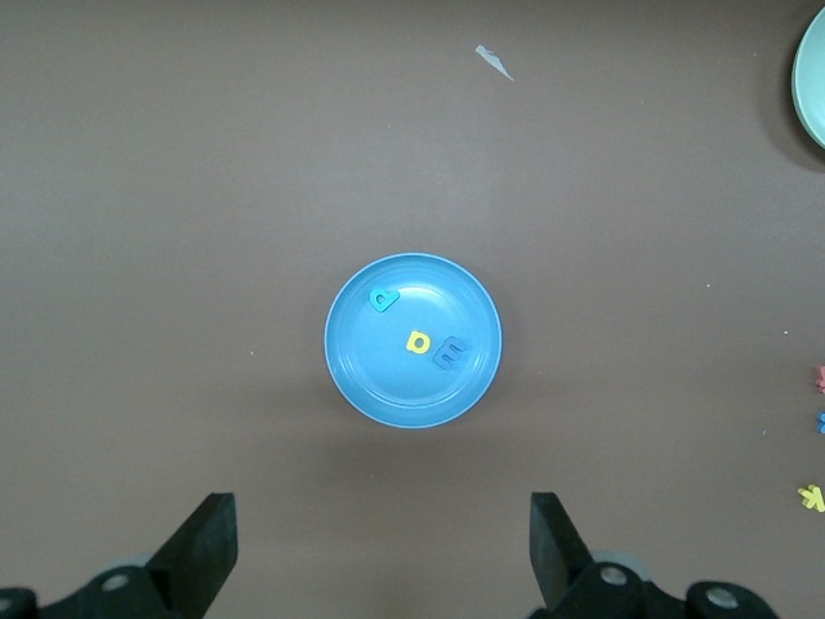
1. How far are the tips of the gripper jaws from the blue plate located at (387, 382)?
Something like 41 cm.
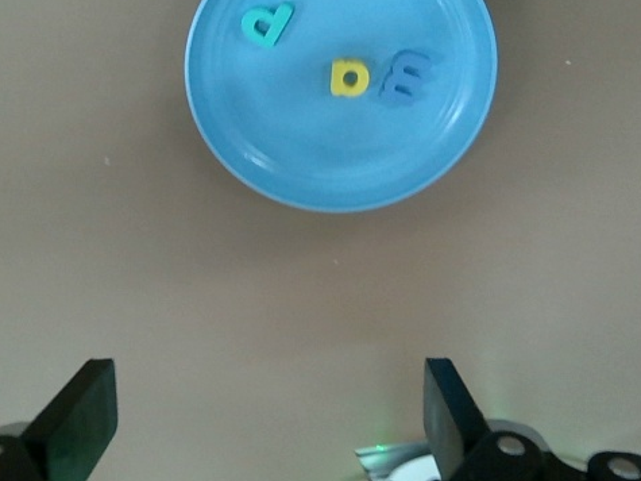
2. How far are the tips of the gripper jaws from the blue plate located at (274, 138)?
Something like 22 cm.
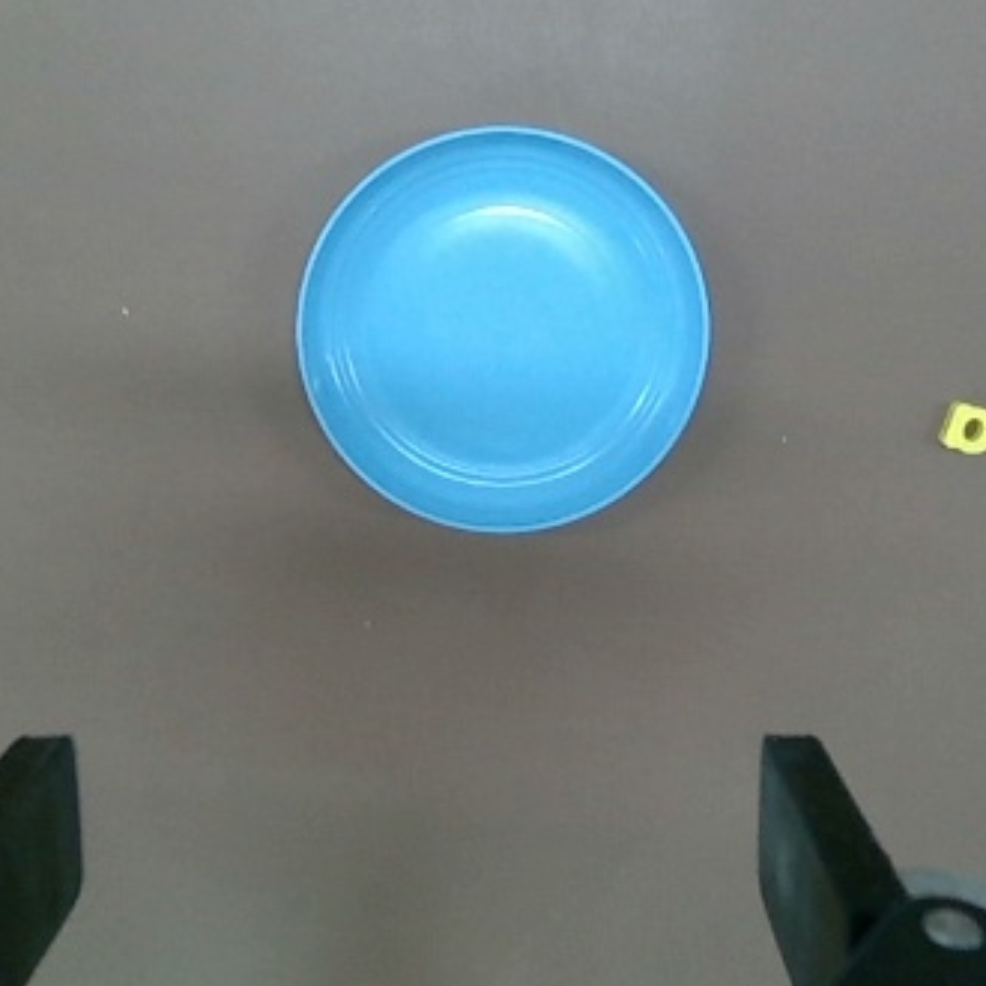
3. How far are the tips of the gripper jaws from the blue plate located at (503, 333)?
Something like 41 cm.
